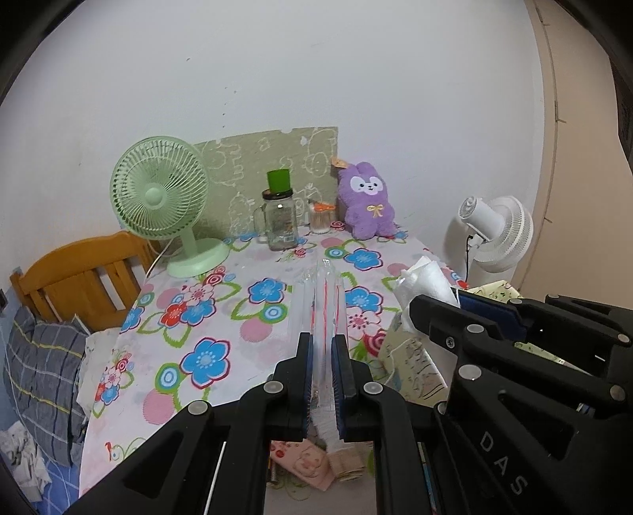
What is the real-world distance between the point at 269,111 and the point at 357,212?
355 mm

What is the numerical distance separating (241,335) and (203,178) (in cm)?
29.9

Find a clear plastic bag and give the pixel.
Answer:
(321, 305)

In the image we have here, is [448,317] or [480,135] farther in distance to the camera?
[480,135]

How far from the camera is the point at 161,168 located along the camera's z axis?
337 mm

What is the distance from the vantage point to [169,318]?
0.394 meters

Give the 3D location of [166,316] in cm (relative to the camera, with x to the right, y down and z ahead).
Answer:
(-29.3, 7.6, 39.8)

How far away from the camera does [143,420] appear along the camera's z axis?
221 millimetres

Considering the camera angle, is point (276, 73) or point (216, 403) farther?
point (276, 73)

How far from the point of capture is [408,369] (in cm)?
21.8

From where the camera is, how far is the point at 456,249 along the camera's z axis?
2.973 ft

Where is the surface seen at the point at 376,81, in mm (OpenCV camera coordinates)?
(159, -546, 506)

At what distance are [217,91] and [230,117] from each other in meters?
0.086

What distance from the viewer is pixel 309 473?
18.0cm

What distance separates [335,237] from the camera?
0.619 metres

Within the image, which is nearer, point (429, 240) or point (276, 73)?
point (276, 73)

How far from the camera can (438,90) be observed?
1.759ft

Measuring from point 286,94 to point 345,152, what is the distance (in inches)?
9.20
